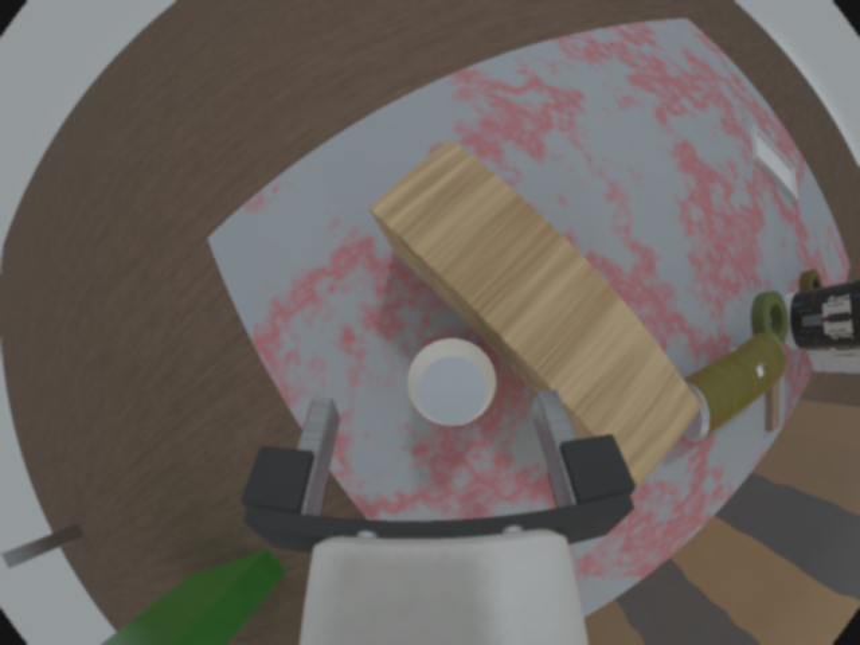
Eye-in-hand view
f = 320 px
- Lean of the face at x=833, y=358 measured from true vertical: 0°
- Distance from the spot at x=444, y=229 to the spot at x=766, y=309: 338 mm
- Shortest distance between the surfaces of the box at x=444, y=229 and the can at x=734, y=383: 27 mm
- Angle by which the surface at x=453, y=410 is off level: 0°
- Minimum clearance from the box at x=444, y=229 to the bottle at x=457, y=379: 10 mm
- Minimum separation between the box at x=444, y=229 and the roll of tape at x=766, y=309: 173 mm
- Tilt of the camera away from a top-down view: 5°
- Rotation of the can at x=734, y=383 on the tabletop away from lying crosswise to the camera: 17°
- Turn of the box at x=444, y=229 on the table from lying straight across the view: 45°
